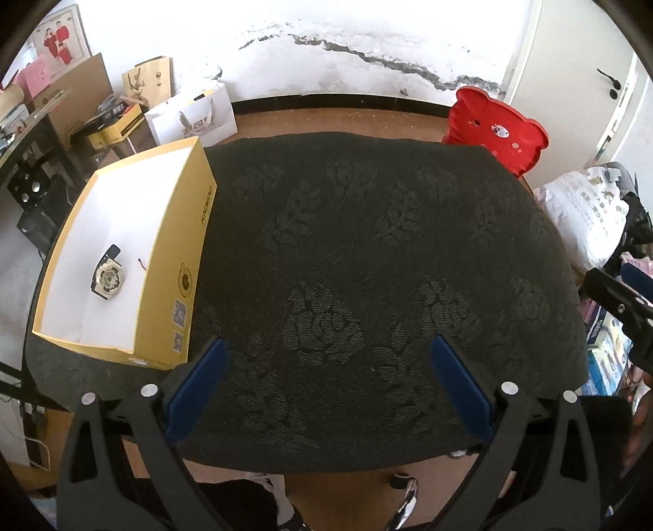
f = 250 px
<question>How much greater is the camera distance to the table @ (367, 245) than to the yellow box @ (179, 261)?</question>
<answer>8.2cm.</answer>
<question>I want to know how far point (367, 123) is from the camera.</question>
<answer>132.9cm.</answer>
<question>Say whether point (418, 307) is located less than 50cm from the camera that shot this. True or false?</question>
<answer>True.</answer>
<question>Which one is more distant from the lens: point (439, 466) or point (164, 359)?</question>
<answer>Point (439, 466).</answer>
<question>I wonder if point (321, 104) is further away from the camera than point (435, 248). True or false?</question>
<answer>True.</answer>
<question>What's the distance to point (141, 335) from the camera position?</question>
<answer>16.6cm.</answer>
<question>How far apart are the yellow box @ (179, 261) and the table @ (367, 245) in real space, point to point?</question>
<answer>24.2cm.</answer>
